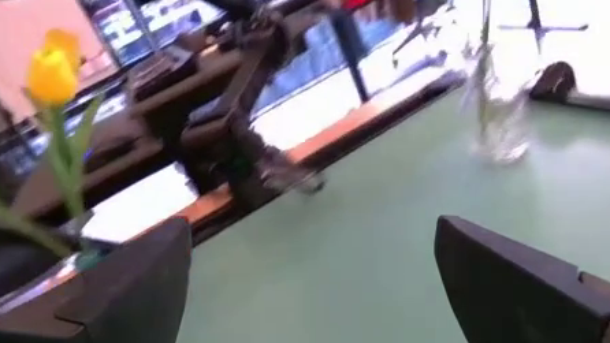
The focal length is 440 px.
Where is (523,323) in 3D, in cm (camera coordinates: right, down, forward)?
(3.7, 2.6, 7.8)

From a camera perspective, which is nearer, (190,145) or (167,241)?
(167,241)

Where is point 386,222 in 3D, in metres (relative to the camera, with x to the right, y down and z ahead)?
(0.087, 0.054, 0.487)

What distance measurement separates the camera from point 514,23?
3203 millimetres

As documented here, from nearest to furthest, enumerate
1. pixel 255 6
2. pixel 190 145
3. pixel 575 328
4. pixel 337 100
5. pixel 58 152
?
pixel 575 328, pixel 58 152, pixel 190 145, pixel 255 6, pixel 337 100

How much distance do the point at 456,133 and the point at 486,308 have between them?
0.533 metres

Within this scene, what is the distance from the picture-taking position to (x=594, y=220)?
384mm

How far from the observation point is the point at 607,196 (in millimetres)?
402

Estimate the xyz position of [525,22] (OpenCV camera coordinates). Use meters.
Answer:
(1.534, -1.041, 3.136)

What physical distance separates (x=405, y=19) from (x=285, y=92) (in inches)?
40.48

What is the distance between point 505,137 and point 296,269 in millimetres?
266

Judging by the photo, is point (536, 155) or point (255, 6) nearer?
point (536, 155)

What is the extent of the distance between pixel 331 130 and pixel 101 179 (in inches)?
18.78

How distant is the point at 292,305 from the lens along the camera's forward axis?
0.434 meters

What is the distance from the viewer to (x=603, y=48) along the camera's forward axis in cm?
247.9

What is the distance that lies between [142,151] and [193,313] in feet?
1.679

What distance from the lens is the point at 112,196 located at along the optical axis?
0.888 metres

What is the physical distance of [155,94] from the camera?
0.868 m

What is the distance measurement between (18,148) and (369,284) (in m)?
2.067

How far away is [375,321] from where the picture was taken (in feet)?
1.245

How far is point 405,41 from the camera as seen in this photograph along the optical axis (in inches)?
142.55

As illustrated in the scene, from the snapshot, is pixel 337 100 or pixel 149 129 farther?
pixel 337 100

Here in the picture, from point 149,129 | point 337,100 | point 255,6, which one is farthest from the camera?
point 337,100
